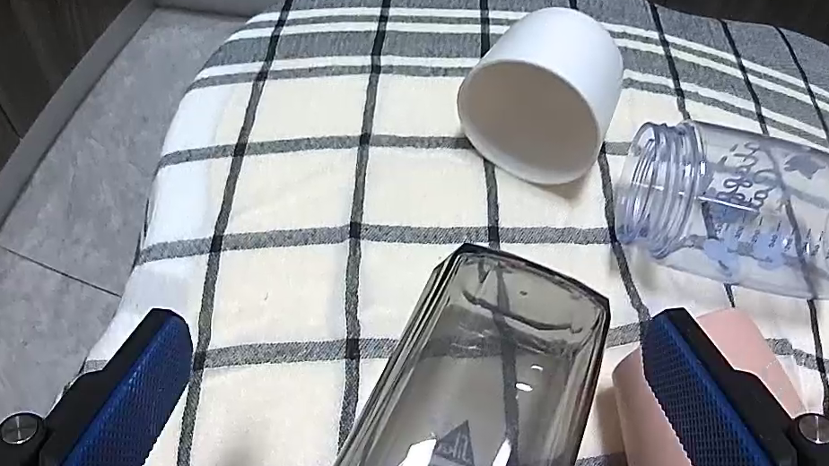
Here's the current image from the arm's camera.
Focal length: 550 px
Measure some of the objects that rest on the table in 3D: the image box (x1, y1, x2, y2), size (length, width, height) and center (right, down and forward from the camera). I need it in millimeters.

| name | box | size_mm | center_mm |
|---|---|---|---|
| white cup | [457, 7, 623, 185] | [66, 55, 66] | [60, -63, 249] |

